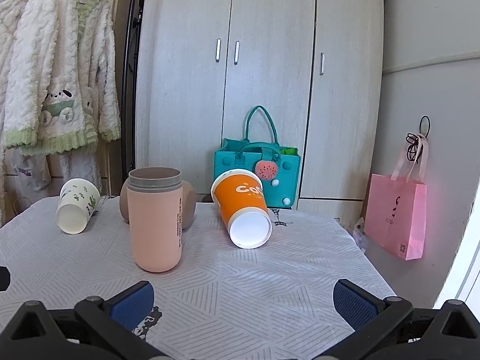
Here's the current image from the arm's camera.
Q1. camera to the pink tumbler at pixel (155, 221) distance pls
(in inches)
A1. 10.9 in

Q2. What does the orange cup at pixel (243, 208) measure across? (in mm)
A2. 68 mm

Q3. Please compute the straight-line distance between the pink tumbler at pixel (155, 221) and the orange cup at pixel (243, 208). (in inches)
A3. 5.2 in

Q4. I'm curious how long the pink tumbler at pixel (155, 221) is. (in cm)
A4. 11.9 cm

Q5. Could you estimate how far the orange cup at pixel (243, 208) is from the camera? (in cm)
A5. 37.3 cm

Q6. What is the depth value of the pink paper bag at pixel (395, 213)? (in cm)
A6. 88.2 cm

